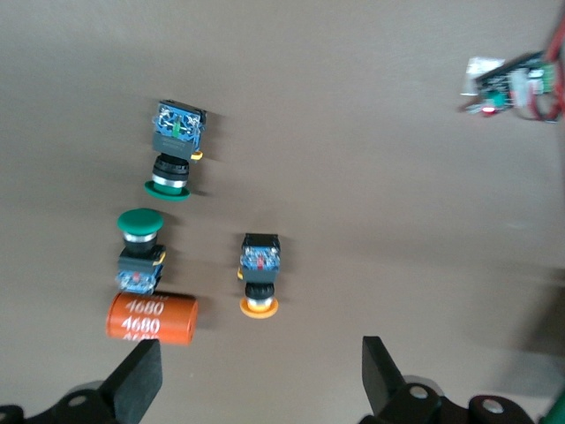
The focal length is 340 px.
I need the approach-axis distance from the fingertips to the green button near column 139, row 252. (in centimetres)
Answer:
15.5 centimetres along the approach axis.
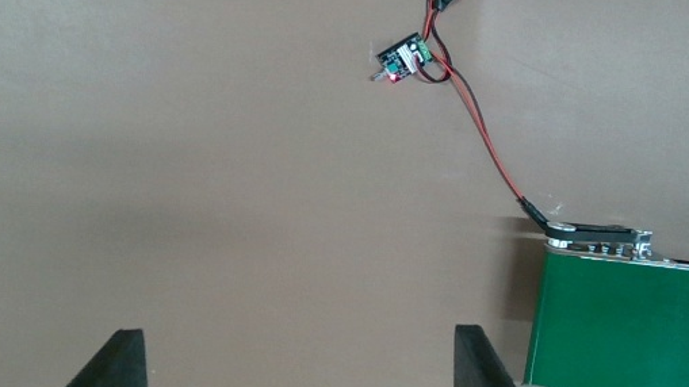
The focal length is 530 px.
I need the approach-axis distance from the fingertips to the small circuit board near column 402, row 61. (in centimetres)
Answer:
40.2 centimetres along the approach axis.
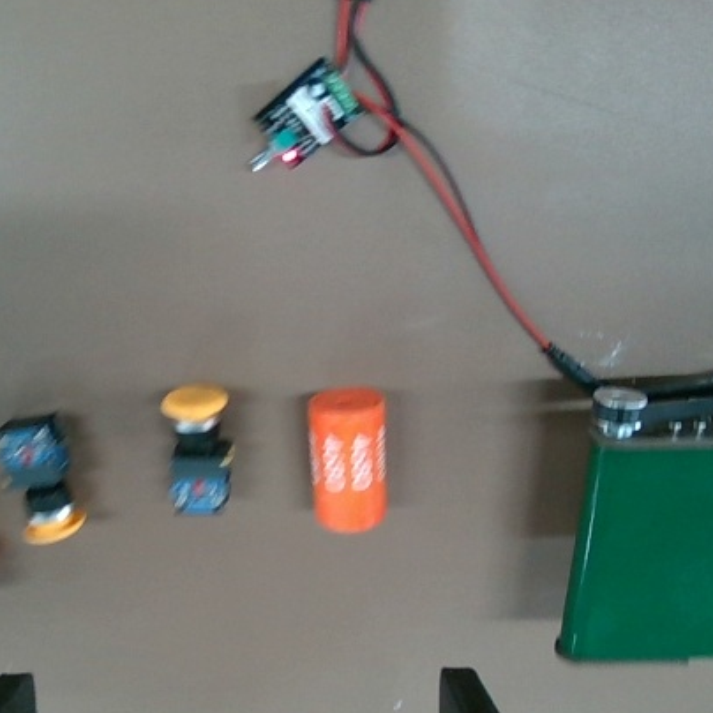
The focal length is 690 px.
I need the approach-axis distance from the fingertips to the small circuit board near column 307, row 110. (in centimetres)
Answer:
22.2 centimetres along the approach axis.
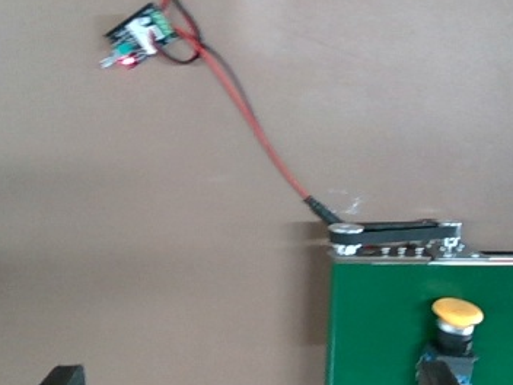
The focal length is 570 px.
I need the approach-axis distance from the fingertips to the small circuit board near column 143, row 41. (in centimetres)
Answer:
31.6 centimetres along the approach axis.
